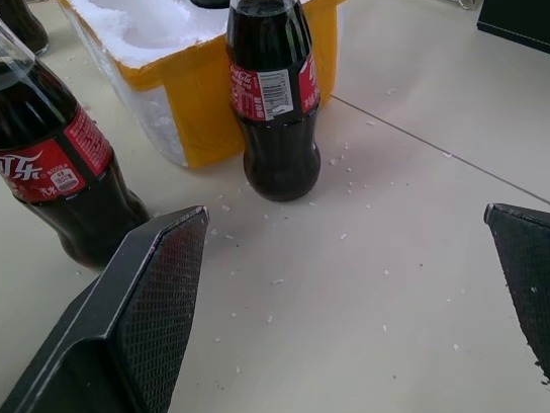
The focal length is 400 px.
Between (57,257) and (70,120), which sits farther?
(57,257)

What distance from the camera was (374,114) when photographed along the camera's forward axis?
1.157ft

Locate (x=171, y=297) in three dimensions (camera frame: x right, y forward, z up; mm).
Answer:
(-19, 76, -17)

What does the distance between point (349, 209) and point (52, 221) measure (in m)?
0.19

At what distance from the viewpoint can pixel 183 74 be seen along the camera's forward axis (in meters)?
0.24

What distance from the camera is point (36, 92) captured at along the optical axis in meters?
0.19

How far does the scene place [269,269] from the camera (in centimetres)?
26.5

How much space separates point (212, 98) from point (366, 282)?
0.16 meters

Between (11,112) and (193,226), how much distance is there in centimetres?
14.7

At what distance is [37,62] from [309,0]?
0.17m

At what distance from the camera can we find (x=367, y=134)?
33.9cm

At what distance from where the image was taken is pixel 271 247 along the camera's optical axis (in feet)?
0.91

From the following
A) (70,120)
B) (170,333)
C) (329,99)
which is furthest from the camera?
(329,99)

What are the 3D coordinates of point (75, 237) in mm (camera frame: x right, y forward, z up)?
(-120, 242, -18)

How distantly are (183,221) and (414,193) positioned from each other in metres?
0.24

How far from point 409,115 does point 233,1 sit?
0.672ft

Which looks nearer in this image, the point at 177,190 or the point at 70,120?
the point at 70,120

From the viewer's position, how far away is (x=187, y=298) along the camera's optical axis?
8.5 cm

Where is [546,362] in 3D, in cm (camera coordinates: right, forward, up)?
(5.3, 7.5, -3.0)

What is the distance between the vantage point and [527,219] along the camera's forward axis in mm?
83

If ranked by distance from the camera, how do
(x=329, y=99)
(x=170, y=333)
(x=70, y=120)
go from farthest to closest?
1. (x=329, y=99)
2. (x=70, y=120)
3. (x=170, y=333)

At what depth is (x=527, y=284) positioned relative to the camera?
82 millimetres

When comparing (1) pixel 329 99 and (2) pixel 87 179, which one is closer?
(2) pixel 87 179
